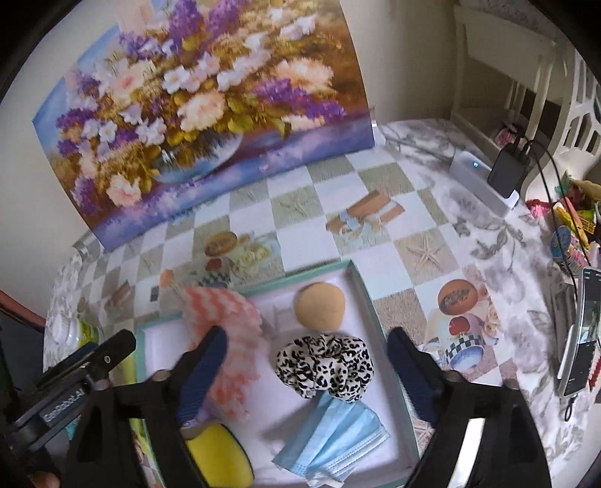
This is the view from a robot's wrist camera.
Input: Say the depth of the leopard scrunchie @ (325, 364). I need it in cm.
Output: 17.4
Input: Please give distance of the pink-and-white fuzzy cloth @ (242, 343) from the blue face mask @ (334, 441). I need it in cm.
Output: 11.7
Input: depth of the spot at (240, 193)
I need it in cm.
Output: 34.5
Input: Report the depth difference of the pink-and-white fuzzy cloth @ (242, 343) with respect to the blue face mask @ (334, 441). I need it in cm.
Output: 4.3
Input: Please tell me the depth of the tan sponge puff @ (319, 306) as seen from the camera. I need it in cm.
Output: 22.0
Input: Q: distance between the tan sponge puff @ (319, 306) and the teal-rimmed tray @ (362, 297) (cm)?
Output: 4.4
